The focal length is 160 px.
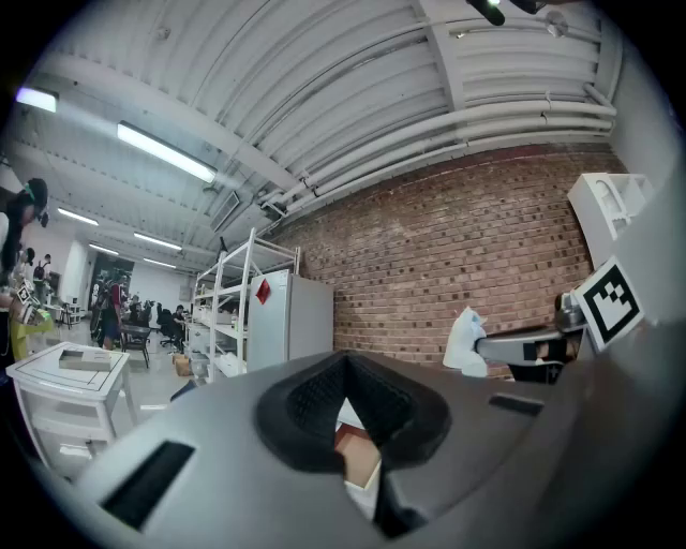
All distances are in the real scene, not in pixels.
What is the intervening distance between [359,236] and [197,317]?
9.533 ft

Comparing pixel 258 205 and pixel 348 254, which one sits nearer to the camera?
pixel 348 254

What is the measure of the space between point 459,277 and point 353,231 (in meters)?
1.029

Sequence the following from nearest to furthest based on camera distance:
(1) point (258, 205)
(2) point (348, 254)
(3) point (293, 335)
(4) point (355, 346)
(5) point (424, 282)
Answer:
(3) point (293, 335) → (5) point (424, 282) → (4) point (355, 346) → (2) point (348, 254) → (1) point (258, 205)

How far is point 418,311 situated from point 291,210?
5.818ft

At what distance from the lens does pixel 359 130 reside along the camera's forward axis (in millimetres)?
1273

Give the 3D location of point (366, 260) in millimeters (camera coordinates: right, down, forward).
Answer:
(191, -128, 1427)

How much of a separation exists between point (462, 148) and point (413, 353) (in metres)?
1.737

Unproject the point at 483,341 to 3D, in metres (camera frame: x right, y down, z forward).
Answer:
(0.174, 0.084, 0.156)

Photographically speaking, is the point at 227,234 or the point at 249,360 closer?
the point at 249,360

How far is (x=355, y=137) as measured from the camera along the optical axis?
1356mm

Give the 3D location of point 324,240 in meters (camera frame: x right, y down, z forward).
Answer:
(-0.226, -0.375, 1.761)

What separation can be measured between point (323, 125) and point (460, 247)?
1635mm

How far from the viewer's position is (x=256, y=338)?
42.36 inches

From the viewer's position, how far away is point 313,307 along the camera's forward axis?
47.46 inches

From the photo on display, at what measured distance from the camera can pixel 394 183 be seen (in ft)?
4.680

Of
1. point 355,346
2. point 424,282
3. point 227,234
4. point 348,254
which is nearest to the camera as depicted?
point 424,282

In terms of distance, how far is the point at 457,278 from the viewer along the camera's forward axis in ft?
3.269

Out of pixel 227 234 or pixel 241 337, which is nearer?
pixel 241 337

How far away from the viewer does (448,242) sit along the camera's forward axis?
1.073 metres

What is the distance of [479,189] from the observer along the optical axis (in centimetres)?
98.7

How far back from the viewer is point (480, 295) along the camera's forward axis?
0.887 metres

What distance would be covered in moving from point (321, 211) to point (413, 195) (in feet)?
3.585
